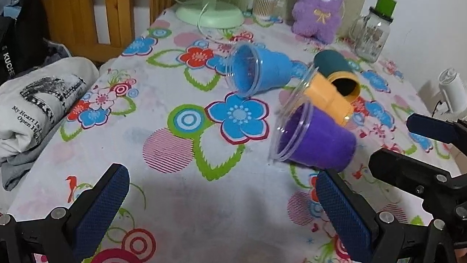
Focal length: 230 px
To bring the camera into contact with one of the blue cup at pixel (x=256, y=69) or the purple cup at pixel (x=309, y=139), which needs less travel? the purple cup
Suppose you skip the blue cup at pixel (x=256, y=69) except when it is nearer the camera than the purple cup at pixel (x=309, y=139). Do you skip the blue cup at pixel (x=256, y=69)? yes
